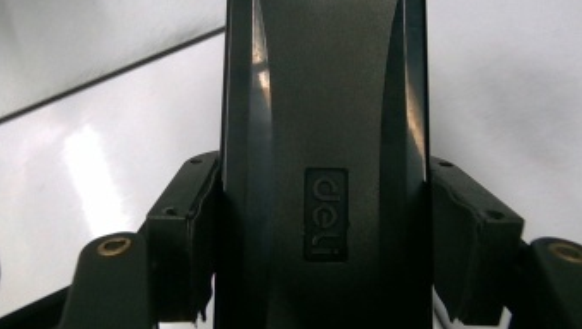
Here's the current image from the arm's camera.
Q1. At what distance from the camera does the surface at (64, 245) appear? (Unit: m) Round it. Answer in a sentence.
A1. Relative to the camera, the surface at (64, 245) sits at a depth of 0.16 m.

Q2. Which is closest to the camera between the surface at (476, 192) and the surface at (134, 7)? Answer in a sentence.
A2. For the surface at (476, 192) versus the surface at (134, 7), closer to the camera is the surface at (476, 192).

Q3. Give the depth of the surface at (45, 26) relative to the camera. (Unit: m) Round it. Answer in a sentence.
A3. Looking through the camera, the surface at (45, 26) is about 0.19 m away.

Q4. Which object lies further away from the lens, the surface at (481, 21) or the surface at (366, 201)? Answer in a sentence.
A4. Comparing how far the surface at (481, 21) and the surface at (366, 201) are from the camera, the farther is the surface at (481, 21).

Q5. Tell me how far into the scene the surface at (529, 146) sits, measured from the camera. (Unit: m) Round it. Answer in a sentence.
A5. The range from the camera to the surface at (529, 146) is 0.18 m.

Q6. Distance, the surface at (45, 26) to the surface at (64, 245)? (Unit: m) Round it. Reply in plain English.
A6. Straight-line distance, the surface at (45, 26) to the surface at (64, 245): 0.12 m.

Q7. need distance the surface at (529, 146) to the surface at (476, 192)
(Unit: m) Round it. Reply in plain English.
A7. Straight-line distance, the surface at (529, 146) to the surface at (476, 192): 0.13 m.

